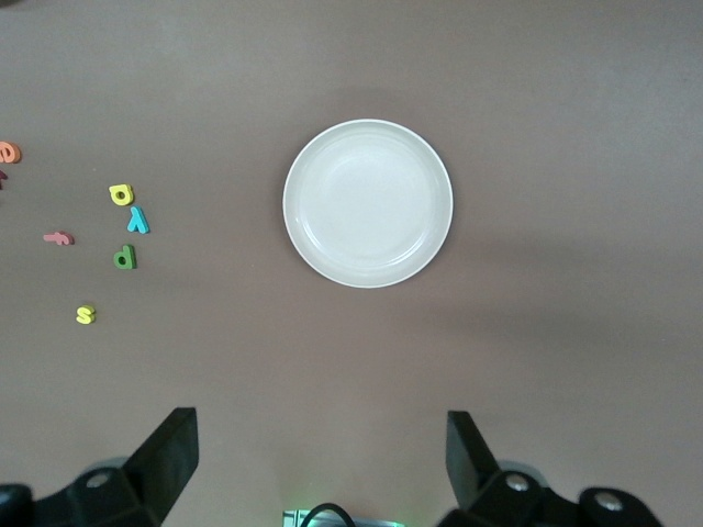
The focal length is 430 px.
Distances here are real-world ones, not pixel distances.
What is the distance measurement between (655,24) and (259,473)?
777 millimetres

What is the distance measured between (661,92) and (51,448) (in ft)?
3.20

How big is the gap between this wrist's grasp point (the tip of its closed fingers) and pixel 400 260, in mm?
380

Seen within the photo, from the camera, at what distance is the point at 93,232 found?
552mm

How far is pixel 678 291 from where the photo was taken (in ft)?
1.76

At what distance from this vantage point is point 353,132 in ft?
1.59

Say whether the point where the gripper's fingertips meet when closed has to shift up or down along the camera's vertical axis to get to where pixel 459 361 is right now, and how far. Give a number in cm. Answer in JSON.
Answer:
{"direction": "down", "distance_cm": 7.2}

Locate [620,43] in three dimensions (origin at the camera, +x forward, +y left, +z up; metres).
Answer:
(0.457, -0.289, 0.241)

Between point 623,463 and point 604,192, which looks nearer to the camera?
point 604,192

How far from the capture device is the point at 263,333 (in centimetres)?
58.5

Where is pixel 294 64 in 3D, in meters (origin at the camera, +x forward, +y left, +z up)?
(0.480, 0.067, 0.228)

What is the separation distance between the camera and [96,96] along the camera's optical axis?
501 millimetres

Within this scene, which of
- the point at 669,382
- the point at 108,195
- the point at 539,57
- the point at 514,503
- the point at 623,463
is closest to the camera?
the point at 514,503

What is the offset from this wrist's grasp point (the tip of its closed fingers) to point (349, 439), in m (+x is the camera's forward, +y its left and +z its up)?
(0.467, -0.004, -0.200)

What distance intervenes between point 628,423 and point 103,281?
757mm

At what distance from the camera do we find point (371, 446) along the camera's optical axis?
2.074 ft

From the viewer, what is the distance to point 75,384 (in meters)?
0.63

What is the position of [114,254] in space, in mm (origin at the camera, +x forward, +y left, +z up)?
(560, 318, 15)

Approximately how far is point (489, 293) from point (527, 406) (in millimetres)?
184

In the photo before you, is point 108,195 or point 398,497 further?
point 398,497

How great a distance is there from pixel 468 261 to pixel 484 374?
0.17m

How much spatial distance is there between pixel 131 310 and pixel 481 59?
54.8 centimetres

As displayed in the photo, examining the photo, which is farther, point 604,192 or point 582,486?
point 582,486

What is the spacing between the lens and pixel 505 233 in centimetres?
52.5

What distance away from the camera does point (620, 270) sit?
1.744ft

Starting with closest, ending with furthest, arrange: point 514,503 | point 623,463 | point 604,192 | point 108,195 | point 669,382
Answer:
point 514,503, point 604,192, point 108,195, point 669,382, point 623,463

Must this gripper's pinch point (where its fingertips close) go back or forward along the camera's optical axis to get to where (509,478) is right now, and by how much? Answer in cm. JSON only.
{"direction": "back", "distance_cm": 5.8}
